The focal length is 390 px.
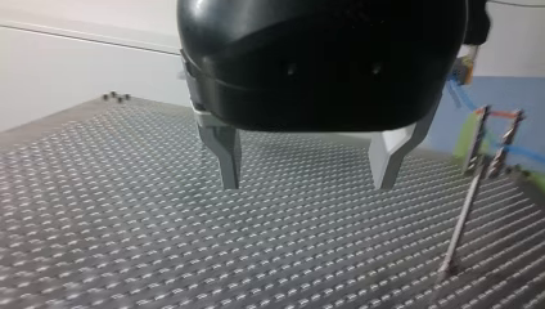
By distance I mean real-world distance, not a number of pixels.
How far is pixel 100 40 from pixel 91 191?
0.993 m

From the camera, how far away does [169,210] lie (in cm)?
42.5

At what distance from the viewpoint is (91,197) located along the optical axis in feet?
1.405

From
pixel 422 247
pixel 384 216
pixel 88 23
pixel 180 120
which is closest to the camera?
pixel 422 247

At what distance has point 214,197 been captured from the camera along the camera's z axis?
0.466 m

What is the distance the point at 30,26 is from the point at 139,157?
1081 mm

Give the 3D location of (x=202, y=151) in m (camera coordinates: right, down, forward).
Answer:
(-0.114, -0.023, 0.595)

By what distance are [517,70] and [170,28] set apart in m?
1.195

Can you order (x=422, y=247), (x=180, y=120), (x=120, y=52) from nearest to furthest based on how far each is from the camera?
(x=422, y=247) → (x=180, y=120) → (x=120, y=52)

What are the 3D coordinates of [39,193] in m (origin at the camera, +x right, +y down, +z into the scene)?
(-0.255, 0.029, 0.421)

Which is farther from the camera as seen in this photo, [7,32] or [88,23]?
[88,23]

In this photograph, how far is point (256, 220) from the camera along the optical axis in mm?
429

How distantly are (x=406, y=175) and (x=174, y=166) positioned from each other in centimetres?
35.3

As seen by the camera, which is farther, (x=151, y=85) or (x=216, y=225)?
(x=151, y=85)

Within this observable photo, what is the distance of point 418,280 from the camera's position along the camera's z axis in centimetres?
37.1

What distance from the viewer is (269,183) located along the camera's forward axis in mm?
521

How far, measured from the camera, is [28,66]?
134.5cm

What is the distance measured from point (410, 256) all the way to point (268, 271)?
15.5 centimetres

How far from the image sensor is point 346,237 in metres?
0.425

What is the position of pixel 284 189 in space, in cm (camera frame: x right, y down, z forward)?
(1.0, 3.1, 51.1)

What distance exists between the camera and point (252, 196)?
18.95 inches

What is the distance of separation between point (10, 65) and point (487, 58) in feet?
5.240

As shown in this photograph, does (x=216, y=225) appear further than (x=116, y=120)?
No
